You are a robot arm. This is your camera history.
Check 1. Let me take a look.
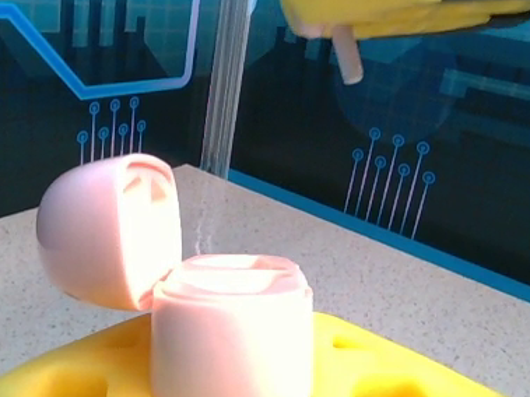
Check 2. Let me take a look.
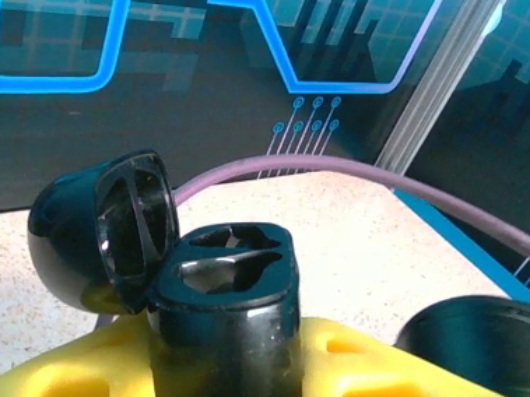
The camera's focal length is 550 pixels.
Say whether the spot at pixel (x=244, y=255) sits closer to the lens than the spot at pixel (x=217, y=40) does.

yes

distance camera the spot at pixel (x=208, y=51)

58.0cm

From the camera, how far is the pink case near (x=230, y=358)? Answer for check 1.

6.0cm

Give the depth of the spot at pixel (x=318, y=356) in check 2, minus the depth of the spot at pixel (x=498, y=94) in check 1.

-62.7cm

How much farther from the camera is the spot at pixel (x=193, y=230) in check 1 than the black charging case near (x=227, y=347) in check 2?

65.0cm

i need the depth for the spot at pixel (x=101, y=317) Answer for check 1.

51.9cm

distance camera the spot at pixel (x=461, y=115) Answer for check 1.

73.5cm

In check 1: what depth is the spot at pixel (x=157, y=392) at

6.3cm

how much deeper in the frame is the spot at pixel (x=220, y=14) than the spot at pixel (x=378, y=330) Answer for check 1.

29.2cm

